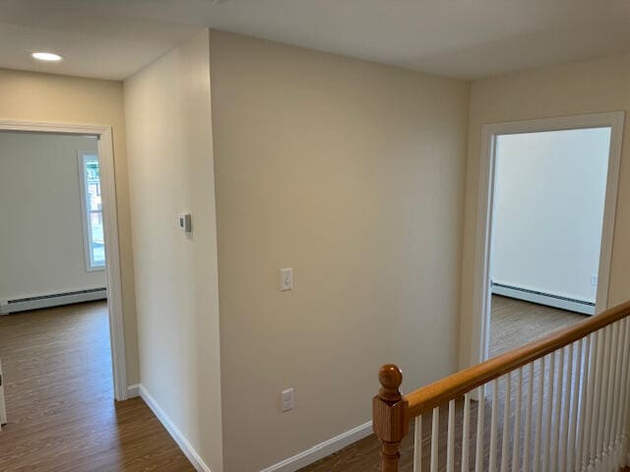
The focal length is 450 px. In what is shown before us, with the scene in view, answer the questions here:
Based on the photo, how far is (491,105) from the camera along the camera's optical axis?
319 centimetres

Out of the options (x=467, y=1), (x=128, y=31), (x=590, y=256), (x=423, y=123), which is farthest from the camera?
(x=590, y=256)

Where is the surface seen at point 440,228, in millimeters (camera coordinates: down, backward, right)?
(-54, -3285, 912)

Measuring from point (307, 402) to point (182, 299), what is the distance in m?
0.97

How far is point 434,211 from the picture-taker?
3.22 metres

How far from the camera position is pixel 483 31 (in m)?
2.12

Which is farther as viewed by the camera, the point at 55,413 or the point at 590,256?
the point at 590,256

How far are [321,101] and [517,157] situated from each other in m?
4.58

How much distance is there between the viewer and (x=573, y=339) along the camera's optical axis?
1.91 metres

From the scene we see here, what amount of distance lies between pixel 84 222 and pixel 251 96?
4677mm

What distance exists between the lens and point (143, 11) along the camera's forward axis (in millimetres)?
1856

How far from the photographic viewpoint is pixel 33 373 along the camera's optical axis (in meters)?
3.94

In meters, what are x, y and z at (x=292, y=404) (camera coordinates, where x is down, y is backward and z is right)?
(0.98, -2.63, -0.13)

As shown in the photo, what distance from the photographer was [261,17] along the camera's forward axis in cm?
191

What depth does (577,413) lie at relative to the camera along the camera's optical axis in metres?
2.15

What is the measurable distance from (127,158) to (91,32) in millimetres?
1235

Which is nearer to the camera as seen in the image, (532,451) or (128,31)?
(128,31)

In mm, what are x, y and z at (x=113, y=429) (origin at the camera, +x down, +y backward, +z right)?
(1337, -3125, -1391)

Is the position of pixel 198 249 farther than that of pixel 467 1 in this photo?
Yes

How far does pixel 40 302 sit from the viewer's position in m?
5.70

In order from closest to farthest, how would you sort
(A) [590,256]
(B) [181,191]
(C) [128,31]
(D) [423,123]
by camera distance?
(C) [128,31] < (B) [181,191] < (D) [423,123] < (A) [590,256]

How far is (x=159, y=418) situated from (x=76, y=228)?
3676 mm

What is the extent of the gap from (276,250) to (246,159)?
51cm
